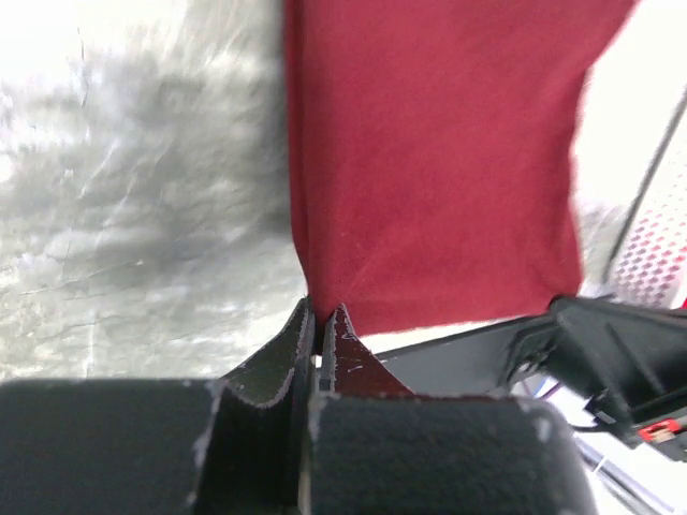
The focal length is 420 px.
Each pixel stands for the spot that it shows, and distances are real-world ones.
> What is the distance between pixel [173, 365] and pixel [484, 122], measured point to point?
around 8.5 inches
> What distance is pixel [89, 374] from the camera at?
around 7.1 inches
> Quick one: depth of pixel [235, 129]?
around 6.7 inches
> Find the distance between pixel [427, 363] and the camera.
around 13.7 inches
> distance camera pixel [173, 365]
around 8.0 inches
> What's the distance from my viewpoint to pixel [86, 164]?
around 5.7 inches
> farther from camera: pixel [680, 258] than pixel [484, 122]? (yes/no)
yes
